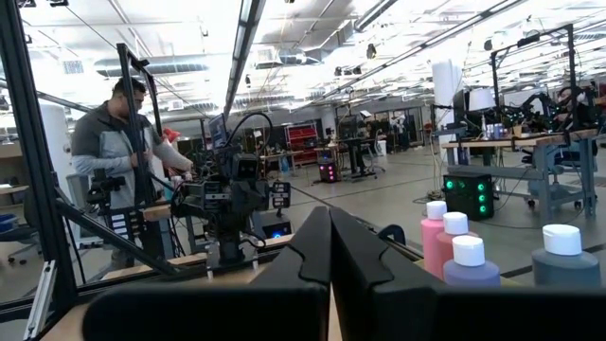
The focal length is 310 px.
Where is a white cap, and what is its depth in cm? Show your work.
Location: (561, 235)
Endpoints: (562, 224), (562, 255)
Size in pixels = 255 - 224 = 31 px
Actual size ≈ 2.9 cm
Depth = focal length · actual size / size in pixels = 310 · 2.9 / 31 = 29.0 cm
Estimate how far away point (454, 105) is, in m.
3.931
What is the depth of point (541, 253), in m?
0.303
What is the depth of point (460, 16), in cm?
476.5
